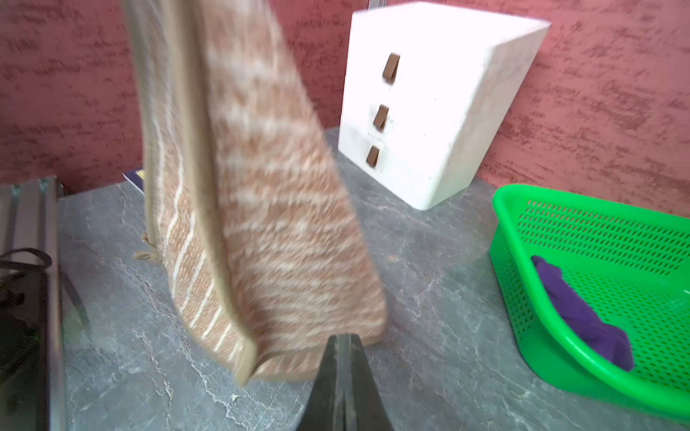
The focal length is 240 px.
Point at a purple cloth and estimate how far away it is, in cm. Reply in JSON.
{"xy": [605, 337], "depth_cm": 22.3}
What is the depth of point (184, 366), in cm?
24.0
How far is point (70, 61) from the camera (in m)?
0.370
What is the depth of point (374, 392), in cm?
6.7
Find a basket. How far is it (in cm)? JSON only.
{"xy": [619, 249], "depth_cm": 38.5}
